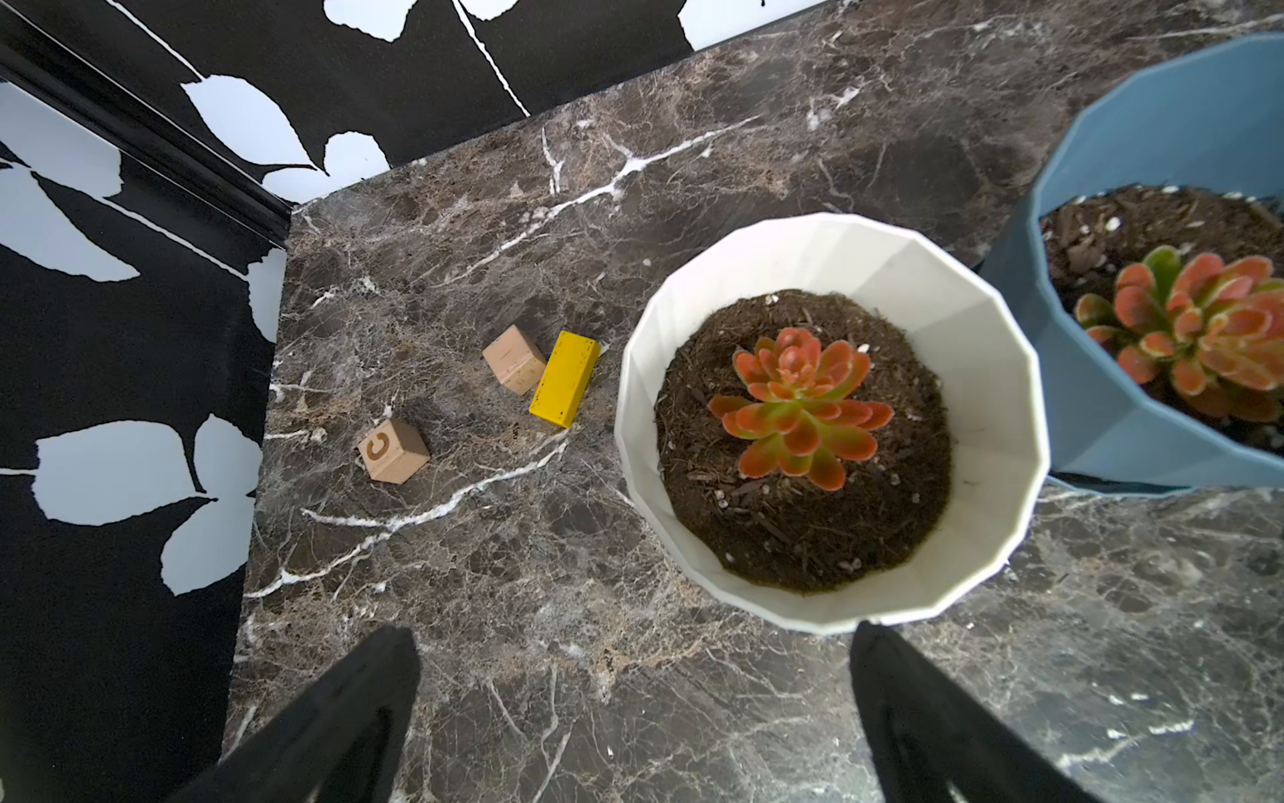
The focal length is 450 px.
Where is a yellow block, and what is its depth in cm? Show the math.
Location: (572, 358)
Edge pixels: (548, 420), (581, 336)
Size in pixels = sqrt((581 - 548)^2 + (420 - 336)^2) = 90 px
Real size: about 5.9 cm
Distance from the camera = focal length * real size / size in pixels = 450 * 5.9 / 90 = 29.5 cm
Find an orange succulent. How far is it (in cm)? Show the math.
Location: (804, 425)
Edge pixels: (766, 337), (840, 487)
Size in pixels = sqrt((840 - 766)^2 + (487 - 337)^2) = 167 px
Real size: about 6.5 cm
Distance from the camera = focal length * real size / size in pixels = 450 * 6.5 / 167 = 17.5 cm
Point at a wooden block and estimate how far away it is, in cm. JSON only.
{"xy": [394, 453], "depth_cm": 30.8}
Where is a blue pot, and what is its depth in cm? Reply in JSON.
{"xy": [1139, 444], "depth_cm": 14.7}
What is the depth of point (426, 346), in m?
0.365
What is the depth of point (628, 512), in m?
0.285
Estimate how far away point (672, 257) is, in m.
0.328
